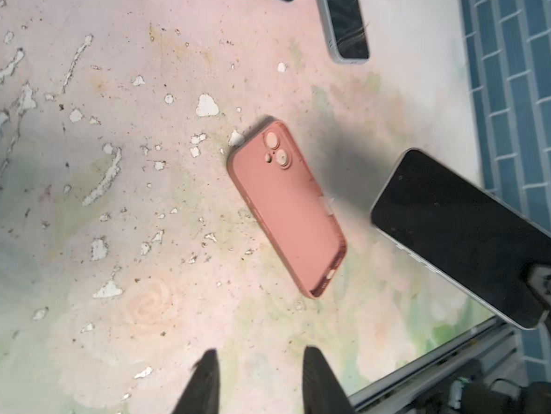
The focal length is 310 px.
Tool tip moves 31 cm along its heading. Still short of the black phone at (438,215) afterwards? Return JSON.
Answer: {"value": false}
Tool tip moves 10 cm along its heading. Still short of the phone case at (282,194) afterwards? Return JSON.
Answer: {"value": true}
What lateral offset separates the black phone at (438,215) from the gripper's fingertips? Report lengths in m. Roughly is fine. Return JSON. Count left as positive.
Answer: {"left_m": -0.14}
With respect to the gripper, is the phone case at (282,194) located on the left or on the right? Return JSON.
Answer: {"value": "right"}
